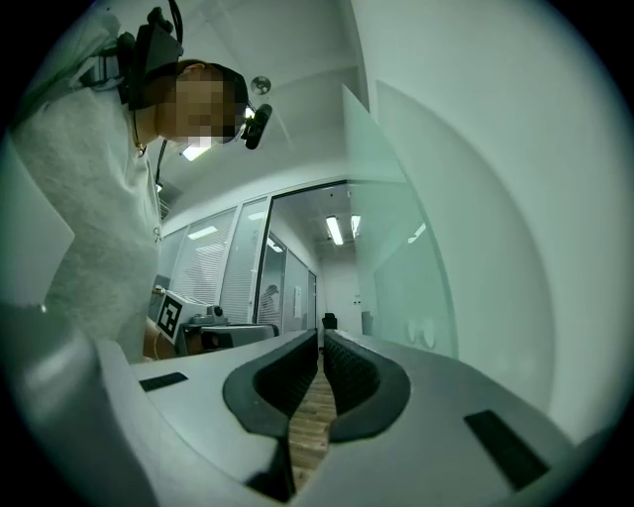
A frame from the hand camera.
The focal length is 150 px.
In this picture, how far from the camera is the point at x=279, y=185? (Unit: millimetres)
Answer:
Close to 1597 mm.
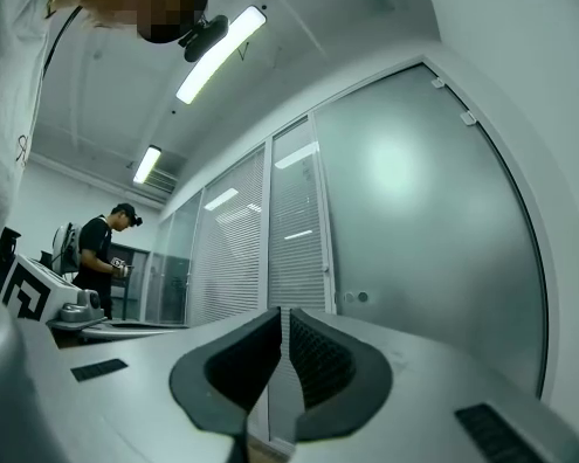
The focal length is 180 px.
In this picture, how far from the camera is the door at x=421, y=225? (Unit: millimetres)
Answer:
Close to 621 mm.
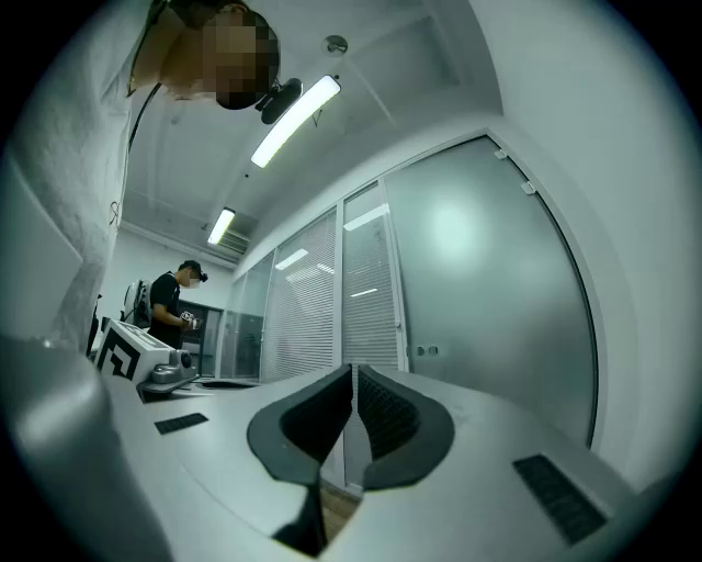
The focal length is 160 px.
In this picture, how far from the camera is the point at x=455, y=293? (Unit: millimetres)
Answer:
Close to 691 mm.
